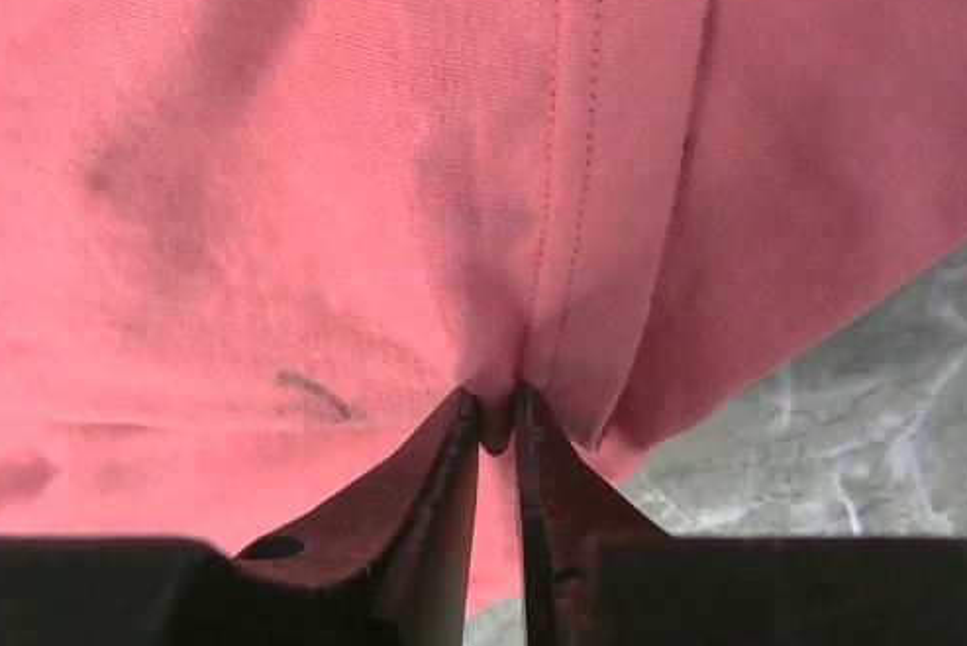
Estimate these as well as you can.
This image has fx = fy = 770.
The cloth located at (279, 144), relative to the gripper: left side or right side? Answer: Left
